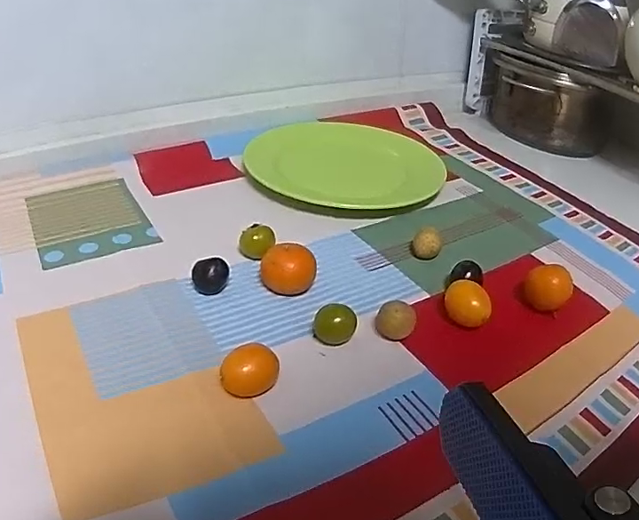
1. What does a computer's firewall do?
It monitors network traffic and blocks connections that break its security rules.
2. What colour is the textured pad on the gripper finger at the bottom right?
Dark blue
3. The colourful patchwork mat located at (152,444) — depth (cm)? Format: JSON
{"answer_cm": 28}
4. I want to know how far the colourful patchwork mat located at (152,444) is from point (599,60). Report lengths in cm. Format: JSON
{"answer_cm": 68}
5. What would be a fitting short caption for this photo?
Small round fruits scattered on a colourful tablecloth
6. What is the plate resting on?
The plate is resting on a patterned tablecloth.
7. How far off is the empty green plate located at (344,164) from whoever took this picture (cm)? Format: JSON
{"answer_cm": 61}
